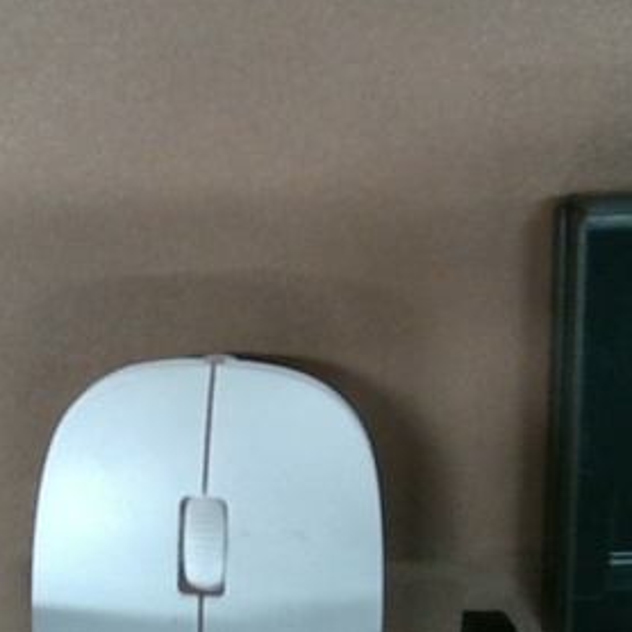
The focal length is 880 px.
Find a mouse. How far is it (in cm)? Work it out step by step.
Location: (208, 524)
Endpoints: (32, 609), (383, 609)
Size in pixels = 383 - 32 = 351 px
True size: about 5.5 cm
Distance = focal length * true size / size in pixels = 880 * 5.5 / 351 = 13.8 cm
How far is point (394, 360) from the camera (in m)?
0.15
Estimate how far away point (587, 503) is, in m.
0.14
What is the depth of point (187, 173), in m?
0.14
